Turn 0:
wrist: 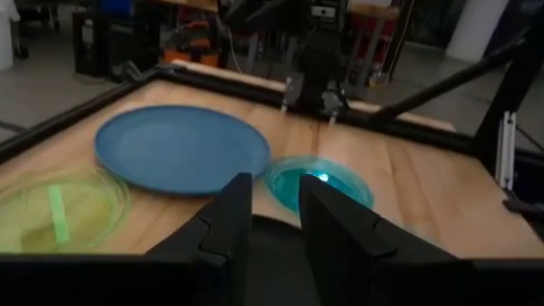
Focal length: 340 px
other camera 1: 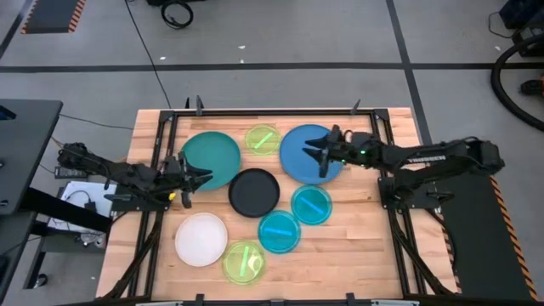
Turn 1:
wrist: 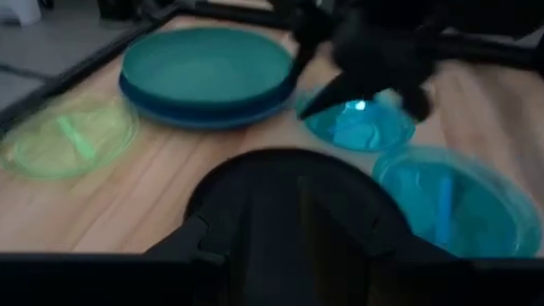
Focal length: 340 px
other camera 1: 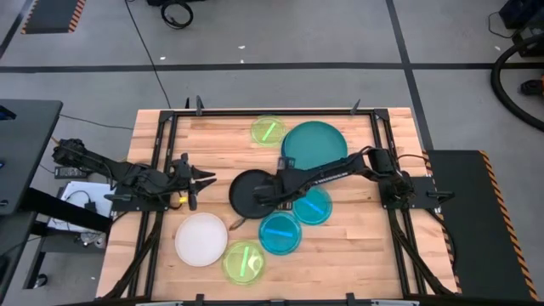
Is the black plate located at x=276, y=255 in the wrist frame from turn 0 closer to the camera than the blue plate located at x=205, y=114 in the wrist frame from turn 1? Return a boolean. True
